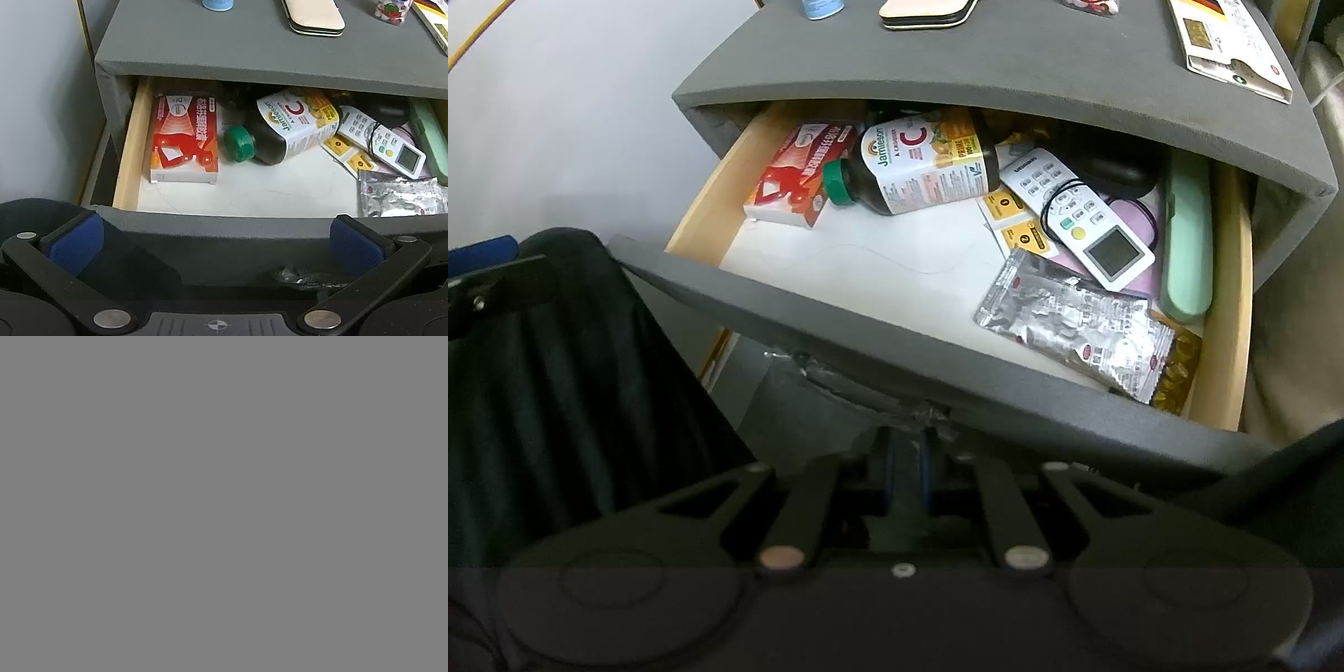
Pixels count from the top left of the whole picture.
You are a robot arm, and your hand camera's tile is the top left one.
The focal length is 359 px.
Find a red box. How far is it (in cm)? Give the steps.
Pixel: (184, 141)
Endpoints: (151, 138), (217, 140)
Apparent size = sqrt((217 - 151)**2 + (140 - 138)**2) = 66 px
Real size ~ 7.5 cm
Distance from the camera = focal length * real size / apparent size = 359 * 7.5 / 66 = 40.8 cm
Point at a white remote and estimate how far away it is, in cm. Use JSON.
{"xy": [383, 141], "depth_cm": 42.7}
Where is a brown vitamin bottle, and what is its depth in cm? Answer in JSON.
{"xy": [286, 128], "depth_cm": 38.3}
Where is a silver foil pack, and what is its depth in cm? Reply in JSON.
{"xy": [406, 197], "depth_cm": 38.6}
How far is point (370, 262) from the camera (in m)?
0.105
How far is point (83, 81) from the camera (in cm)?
60.7
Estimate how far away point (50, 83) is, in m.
0.490
